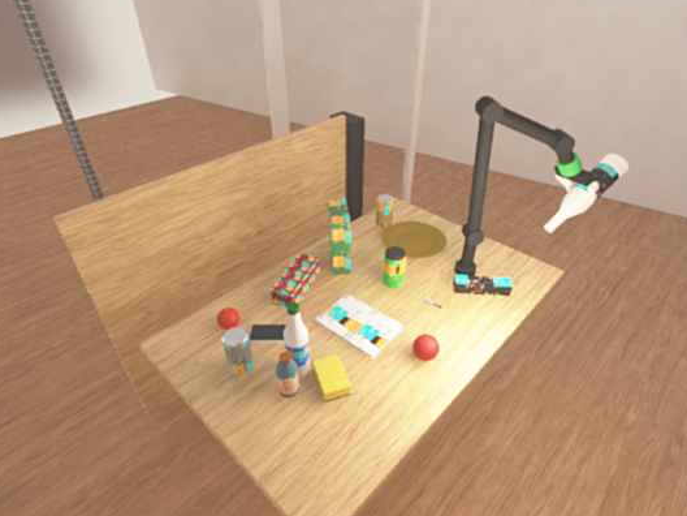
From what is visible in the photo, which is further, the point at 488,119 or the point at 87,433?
the point at 87,433

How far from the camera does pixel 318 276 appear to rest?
1487 millimetres

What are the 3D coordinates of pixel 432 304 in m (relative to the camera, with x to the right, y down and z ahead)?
(0.283, 0.146, 1.365)

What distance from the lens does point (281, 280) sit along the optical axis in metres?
1.374

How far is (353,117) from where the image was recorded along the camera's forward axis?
102.29 inches

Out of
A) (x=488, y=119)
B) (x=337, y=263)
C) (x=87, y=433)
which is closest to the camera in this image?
(x=488, y=119)

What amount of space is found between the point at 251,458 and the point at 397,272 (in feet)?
2.263

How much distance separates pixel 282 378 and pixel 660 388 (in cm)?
183.4

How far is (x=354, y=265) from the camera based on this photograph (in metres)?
1.537

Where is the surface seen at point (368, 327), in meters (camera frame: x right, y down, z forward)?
(0.076, 0.206, 1.280)

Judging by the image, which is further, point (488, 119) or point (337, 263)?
point (337, 263)

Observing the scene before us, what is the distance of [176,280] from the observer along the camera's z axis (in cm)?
164.9

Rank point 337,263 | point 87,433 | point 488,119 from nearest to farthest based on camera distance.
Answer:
point 488,119 < point 337,263 < point 87,433

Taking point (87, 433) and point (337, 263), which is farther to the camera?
point (87, 433)

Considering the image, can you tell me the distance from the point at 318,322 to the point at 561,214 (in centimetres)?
83.4

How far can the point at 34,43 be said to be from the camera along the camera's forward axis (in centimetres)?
163.0

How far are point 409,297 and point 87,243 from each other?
1021 millimetres

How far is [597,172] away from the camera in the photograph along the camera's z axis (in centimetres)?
133.6

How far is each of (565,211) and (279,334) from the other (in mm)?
962

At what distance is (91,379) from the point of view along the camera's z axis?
2001mm

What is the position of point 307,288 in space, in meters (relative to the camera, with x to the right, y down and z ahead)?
(-0.117, 0.102, 1.435)

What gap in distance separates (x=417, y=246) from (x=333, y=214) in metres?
0.383

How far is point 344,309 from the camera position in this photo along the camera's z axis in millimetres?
1342
